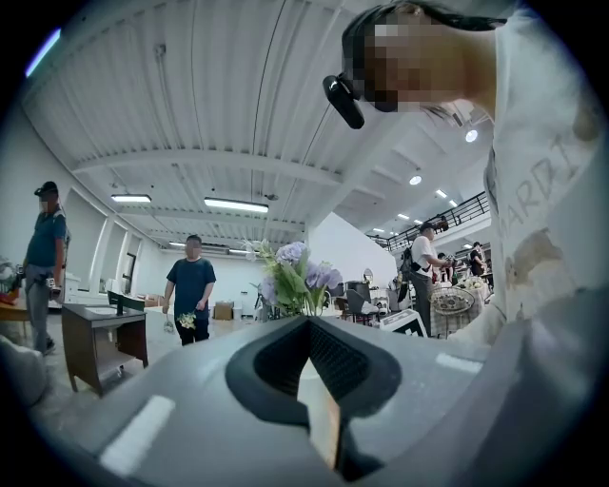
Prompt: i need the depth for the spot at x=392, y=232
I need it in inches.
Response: Somewhere near 359 in.

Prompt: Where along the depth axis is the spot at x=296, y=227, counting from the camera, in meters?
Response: It's 3.80 m away.

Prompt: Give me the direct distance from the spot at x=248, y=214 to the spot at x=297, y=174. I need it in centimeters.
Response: Estimated: 186 cm.

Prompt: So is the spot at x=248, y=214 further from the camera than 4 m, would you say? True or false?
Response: false

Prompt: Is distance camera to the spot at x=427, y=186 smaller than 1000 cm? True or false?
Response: true

